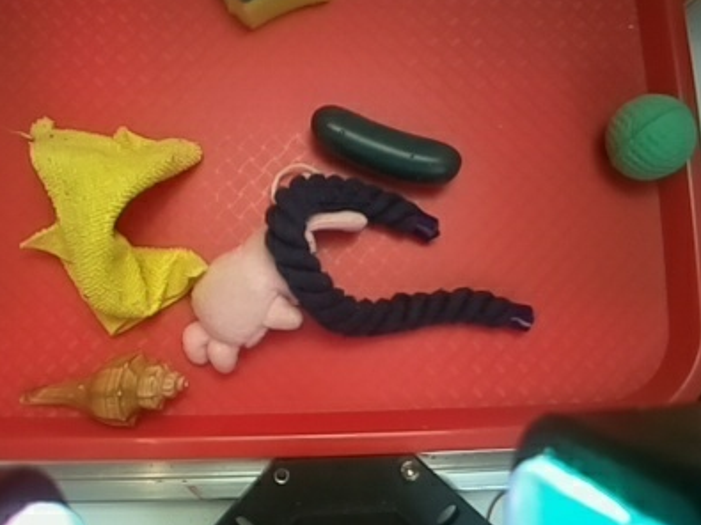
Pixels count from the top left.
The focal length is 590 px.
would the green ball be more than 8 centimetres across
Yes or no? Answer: no
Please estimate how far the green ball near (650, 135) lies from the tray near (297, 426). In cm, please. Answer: around 21.6 centimetres
